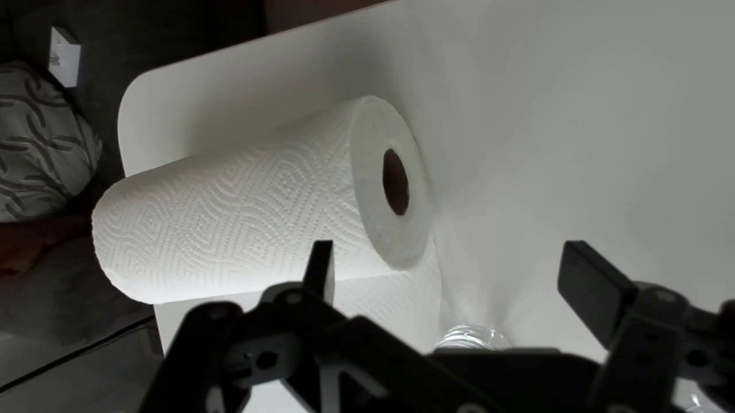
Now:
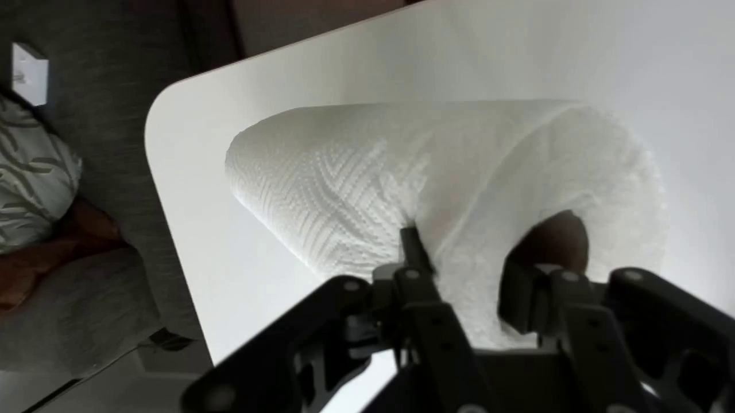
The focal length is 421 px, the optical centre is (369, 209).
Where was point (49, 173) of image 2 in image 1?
[70, 151]
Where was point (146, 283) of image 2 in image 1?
hidden
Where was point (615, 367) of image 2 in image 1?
on the gripper
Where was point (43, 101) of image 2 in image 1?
[74, 83]
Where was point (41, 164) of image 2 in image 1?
[64, 142]
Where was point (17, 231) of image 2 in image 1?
[33, 203]
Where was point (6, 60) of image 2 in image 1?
[46, 42]
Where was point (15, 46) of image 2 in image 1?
[53, 29]
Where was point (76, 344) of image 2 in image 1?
[69, 317]
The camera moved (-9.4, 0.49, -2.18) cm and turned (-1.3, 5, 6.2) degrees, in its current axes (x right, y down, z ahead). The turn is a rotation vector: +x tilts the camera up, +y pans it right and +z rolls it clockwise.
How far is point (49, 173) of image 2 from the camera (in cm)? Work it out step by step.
Match in image 1: (70, 151)
Lens distortion: small
With the camera's turn undone = (70, 151) rotated by (1.3, -5, -6.2) degrees = (5, 174)
Shift in x = 5 - 49 = -44 px
Pixels from centre = 5 - 369 = -364 px
Depth = (focal length * move right - pixels from centre * move ahead) / shift = (421 * (-9.4) - (-364) * (-2.18)) / (-44) = (-3957.4 - 793.52) / (-44) = -4750.92 / (-44) = 108.0 cm
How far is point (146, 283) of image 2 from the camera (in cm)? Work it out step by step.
Match in image 1: hidden, so can't triangulate
Depth: about 109.5 cm
